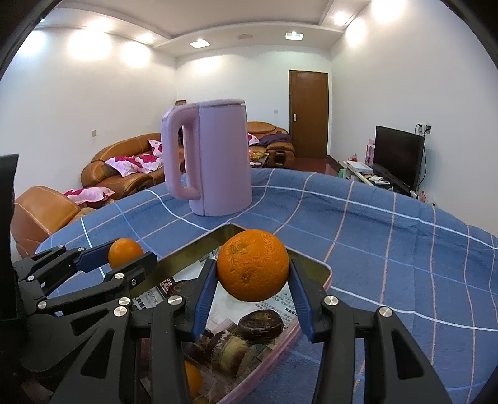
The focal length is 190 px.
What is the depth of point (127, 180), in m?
1.650
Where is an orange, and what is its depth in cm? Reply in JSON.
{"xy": [253, 260], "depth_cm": 10.2}
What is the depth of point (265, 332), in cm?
12.8
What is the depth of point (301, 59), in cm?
305.3
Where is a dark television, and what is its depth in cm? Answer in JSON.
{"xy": [398, 153], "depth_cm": 123.6}
